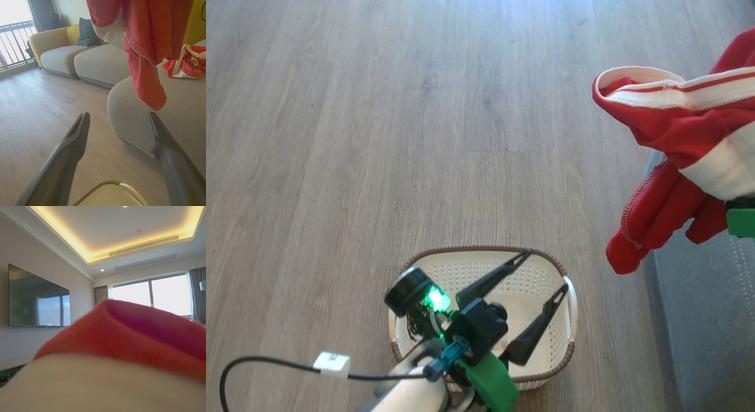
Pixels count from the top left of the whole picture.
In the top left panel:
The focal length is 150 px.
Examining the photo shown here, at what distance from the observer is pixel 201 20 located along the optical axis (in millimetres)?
1109

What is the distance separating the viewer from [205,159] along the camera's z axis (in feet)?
1.190

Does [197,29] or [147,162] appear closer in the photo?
[147,162]

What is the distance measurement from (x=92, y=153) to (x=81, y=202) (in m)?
0.364

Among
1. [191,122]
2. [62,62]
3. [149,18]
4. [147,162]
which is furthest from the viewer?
[62,62]

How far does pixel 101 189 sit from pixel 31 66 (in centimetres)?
352.1

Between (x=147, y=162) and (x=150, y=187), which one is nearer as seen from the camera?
(x=150, y=187)

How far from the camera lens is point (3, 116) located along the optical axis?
154.6cm

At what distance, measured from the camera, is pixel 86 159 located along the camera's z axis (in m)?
0.790

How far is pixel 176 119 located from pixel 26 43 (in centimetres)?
363.6

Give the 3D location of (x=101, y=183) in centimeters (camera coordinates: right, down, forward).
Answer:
(-0.5, 26.0, 48.0)

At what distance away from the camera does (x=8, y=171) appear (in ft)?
2.874

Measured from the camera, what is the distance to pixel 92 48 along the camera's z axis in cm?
172.4

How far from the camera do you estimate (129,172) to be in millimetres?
660

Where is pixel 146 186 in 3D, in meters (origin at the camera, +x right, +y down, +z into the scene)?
(0.177, 0.342, 0.581)

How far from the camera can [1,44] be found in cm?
308.5

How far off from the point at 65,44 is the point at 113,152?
8.093 feet

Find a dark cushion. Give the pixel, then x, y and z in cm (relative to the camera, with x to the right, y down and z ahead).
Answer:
(87, 33), at (-20.9, -94.6, 200.5)
